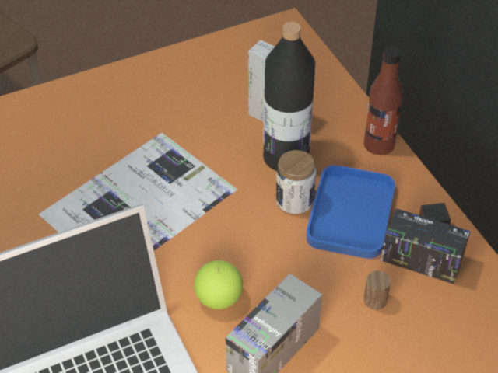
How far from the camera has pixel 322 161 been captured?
1.901m

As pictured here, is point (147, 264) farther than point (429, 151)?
No

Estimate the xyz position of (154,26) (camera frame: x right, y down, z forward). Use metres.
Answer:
(-0.329, -0.559, 3.492)

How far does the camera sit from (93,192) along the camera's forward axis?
1.846 metres

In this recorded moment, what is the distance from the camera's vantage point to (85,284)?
5.133 feet

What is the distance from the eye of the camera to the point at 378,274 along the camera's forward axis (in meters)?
1.651

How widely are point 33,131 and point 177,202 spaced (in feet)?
1.116

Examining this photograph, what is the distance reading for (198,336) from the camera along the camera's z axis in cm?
163.6

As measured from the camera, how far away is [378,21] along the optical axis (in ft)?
7.743

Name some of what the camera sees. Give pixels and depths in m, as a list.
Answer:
- tray [351,211]: 1.813 m
- box [275,329]: 1.529 m

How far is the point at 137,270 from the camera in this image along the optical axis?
1594 millimetres

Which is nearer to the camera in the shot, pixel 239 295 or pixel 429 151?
pixel 239 295

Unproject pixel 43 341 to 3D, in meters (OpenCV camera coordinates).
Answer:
(-0.323, 0.244, 1.578)

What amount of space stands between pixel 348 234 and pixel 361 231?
2.4cm

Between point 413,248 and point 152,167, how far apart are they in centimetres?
52.1

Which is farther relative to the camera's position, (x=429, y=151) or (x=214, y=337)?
(x=429, y=151)

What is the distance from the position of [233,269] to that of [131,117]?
1.571ft

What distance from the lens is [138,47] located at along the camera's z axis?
11.200 feet
